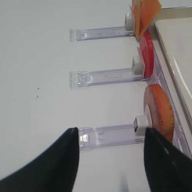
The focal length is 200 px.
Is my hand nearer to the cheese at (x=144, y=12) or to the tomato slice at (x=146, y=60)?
the tomato slice
